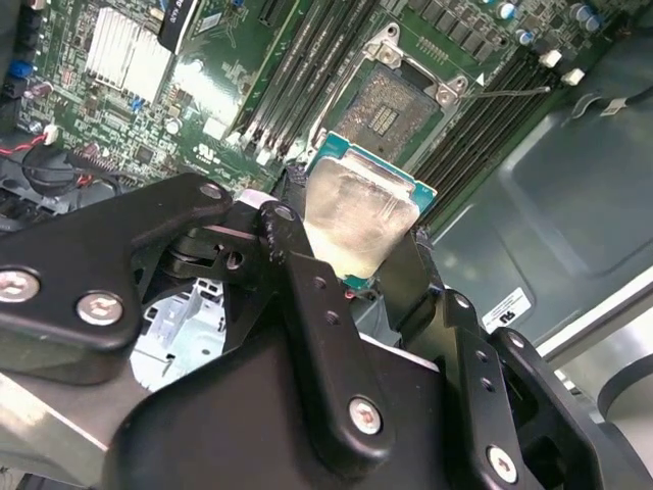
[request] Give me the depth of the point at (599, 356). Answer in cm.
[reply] About 33.2 centimetres
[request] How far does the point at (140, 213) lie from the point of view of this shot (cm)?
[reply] About 8.3 centimetres
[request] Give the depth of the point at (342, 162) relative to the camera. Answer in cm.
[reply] About 13.5 centimetres
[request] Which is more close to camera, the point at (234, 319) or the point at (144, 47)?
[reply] The point at (234, 319)
